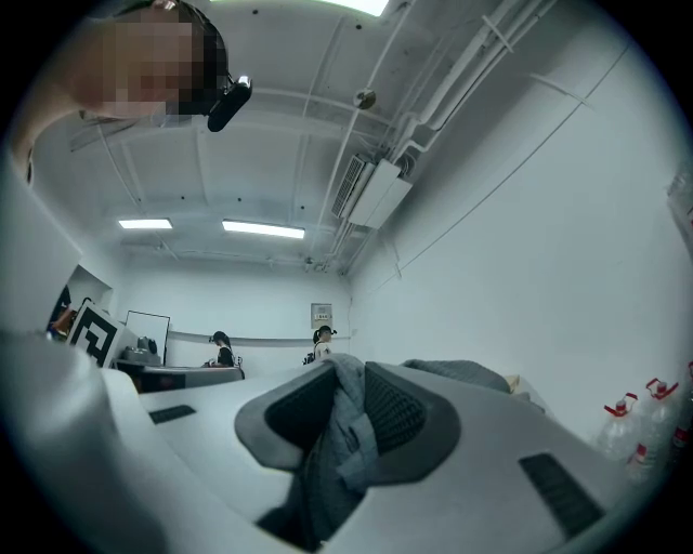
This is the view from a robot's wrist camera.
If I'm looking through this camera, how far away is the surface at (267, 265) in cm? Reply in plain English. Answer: About 352 centimetres.
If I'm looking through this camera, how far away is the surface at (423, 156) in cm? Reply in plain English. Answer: About 173 centimetres.
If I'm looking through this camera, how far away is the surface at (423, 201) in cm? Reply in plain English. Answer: About 186 centimetres.
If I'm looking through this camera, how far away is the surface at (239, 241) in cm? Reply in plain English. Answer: About 304 centimetres.
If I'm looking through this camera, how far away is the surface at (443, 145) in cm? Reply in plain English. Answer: About 148 centimetres.
